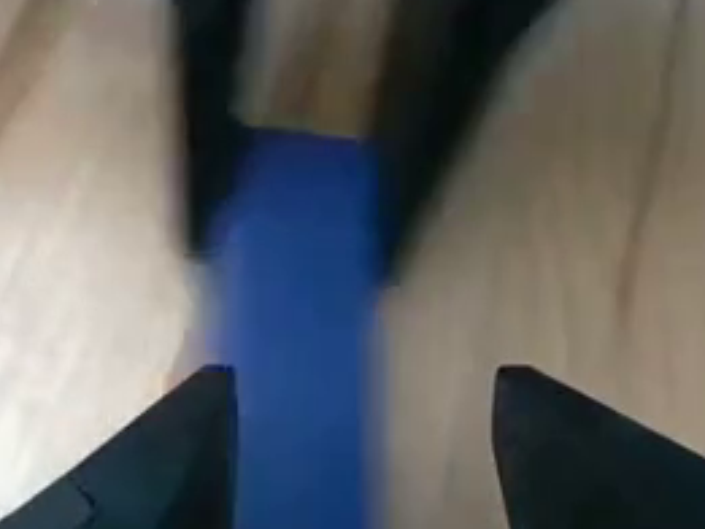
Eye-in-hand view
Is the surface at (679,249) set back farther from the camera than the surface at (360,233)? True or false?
true
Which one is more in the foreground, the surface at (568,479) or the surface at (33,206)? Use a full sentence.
Of the surface at (568,479) and the surface at (33,206), the camera is closer to the surface at (568,479).
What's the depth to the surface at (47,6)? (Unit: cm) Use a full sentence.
The distance between the lens and the surface at (47,6) is 15.4 cm.
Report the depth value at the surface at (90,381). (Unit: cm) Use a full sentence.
From the viewpoint of this photo, the surface at (90,381) is 13.5 cm away.
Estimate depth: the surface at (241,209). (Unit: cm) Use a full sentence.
From the viewpoint of this photo, the surface at (241,209) is 13.6 cm away.
